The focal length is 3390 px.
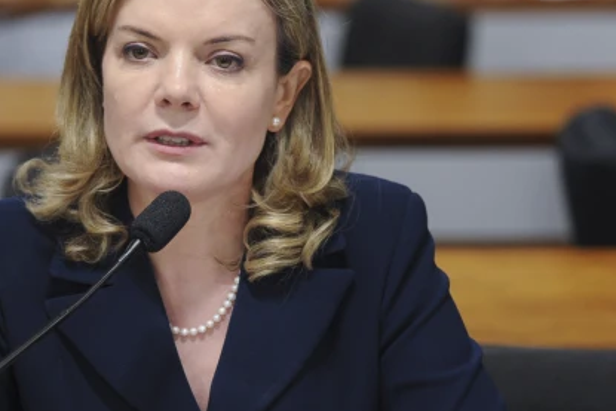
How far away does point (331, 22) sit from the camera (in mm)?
10183

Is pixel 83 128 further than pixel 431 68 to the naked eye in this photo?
No

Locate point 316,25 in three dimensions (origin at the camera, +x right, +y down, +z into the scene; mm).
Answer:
(10, -205, 3874)

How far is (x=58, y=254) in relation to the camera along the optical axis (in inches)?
149

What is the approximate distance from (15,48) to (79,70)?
6195mm

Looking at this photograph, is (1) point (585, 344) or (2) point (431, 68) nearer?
(1) point (585, 344)

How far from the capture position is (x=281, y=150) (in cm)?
393

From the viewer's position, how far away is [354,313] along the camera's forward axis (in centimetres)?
379

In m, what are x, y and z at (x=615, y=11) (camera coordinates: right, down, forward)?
(0.89, -0.56, 9.87)

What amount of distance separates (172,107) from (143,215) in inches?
14.8

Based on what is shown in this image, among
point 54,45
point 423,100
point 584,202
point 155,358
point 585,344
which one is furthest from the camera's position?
point 54,45

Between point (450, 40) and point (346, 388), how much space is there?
16.0 feet

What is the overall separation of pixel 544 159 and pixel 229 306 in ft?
12.6

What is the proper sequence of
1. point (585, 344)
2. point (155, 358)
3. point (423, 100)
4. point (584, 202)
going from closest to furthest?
1. point (155, 358)
2. point (585, 344)
3. point (584, 202)
4. point (423, 100)

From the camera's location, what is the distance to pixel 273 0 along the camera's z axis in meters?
3.72

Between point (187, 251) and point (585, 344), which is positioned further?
point (585, 344)

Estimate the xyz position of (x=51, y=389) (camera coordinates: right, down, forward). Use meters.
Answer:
(-0.28, 0.20, 3.70)

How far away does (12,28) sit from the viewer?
10.0 meters

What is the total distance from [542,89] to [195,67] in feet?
15.7

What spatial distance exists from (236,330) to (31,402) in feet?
0.79

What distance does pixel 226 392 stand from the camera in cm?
371

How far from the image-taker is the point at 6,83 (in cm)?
869

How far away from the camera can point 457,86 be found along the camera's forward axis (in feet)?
27.4
